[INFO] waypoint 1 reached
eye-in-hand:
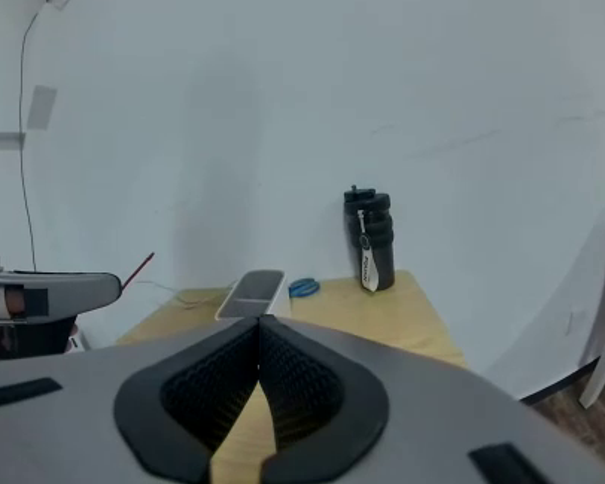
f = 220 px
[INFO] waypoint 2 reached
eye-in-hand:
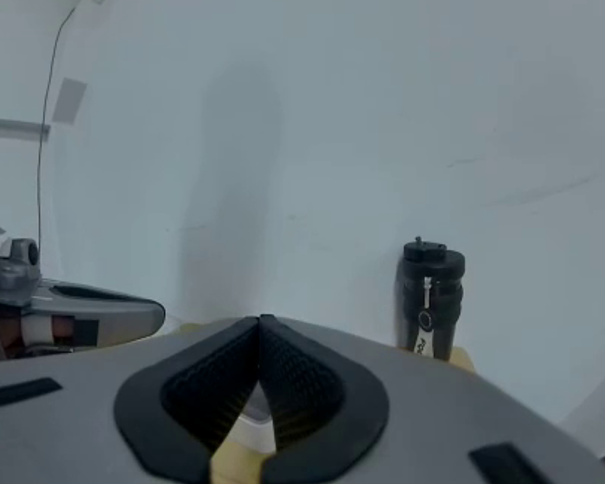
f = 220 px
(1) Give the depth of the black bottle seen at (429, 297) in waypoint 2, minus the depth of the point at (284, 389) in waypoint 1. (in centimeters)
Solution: 18.5 centimetres.
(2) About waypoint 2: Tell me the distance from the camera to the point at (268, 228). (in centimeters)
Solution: Approximately 41.1 centimetres.
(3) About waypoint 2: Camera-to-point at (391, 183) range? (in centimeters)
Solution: Approximately 34.0 centimetres.
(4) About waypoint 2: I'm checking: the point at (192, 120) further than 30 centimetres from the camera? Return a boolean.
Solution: True
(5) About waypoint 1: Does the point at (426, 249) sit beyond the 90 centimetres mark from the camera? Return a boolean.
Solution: False
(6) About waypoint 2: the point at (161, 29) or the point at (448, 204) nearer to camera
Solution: The point at (448, 204).
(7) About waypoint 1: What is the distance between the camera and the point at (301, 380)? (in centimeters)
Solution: Approximately 8.0 centimetres.
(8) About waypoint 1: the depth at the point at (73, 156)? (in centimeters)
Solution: Approximately 52.9 centimetres.
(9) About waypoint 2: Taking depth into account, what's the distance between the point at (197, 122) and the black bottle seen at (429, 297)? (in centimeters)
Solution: Approximately 51.9 centimetres.
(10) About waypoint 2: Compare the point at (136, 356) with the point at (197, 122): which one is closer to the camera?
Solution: The point at (136, 356).
